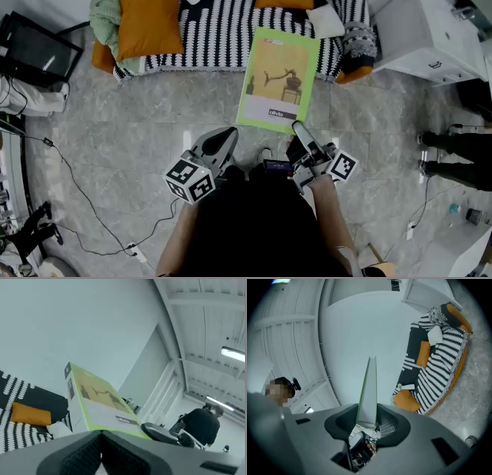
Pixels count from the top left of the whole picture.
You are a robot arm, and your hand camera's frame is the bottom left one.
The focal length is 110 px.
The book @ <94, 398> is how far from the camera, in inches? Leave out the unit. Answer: 9
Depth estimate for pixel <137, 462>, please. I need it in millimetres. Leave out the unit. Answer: 65
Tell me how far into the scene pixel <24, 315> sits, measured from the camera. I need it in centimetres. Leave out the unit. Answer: 64
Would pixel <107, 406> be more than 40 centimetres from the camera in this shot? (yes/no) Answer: No.
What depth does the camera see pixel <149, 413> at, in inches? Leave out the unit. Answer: 123
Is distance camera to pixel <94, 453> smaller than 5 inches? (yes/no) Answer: Yes.
